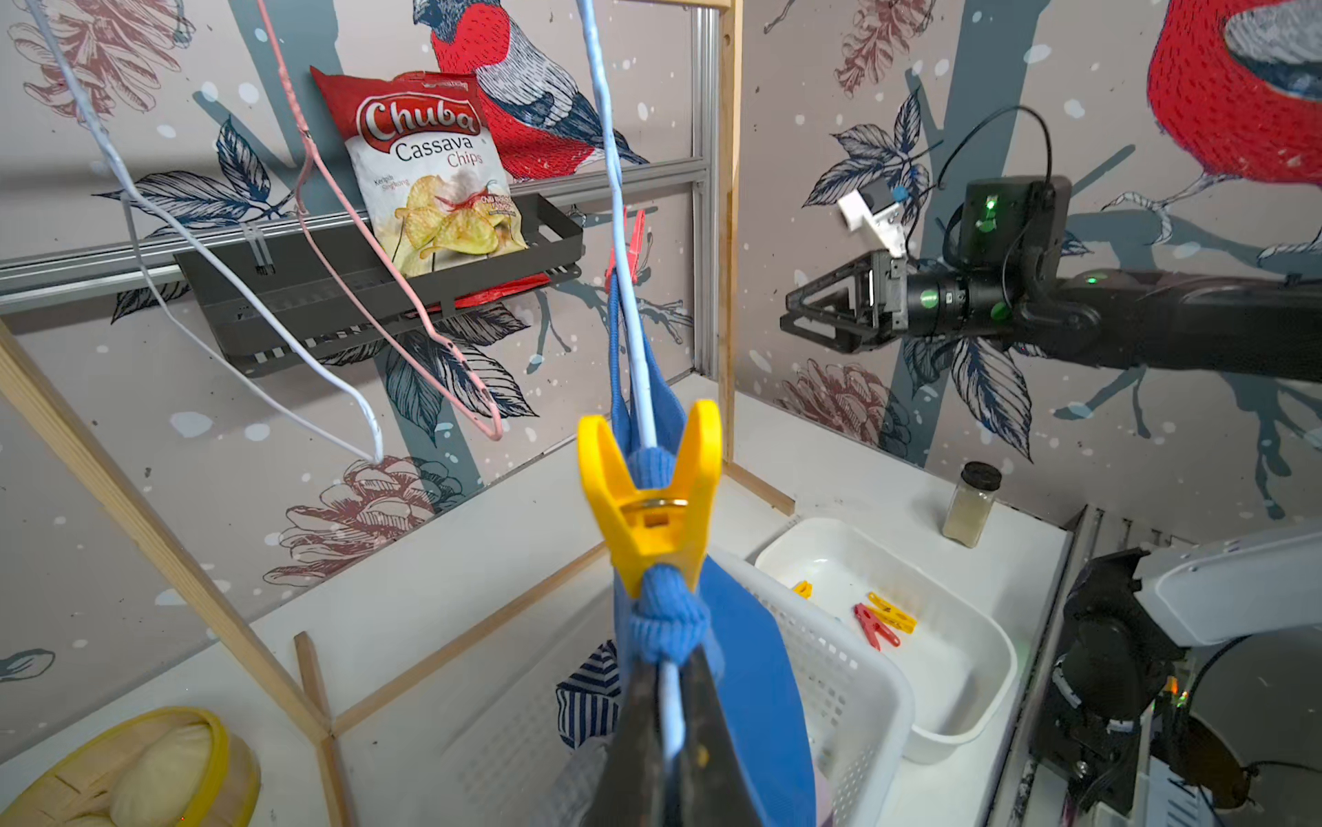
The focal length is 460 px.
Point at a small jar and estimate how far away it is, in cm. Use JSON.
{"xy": [980, 477], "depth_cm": 60.1}
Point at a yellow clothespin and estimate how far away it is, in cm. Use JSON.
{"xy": [654, 524], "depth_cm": 9.1}
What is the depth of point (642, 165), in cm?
81.5
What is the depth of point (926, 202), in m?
0.693
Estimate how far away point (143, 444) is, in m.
0.511
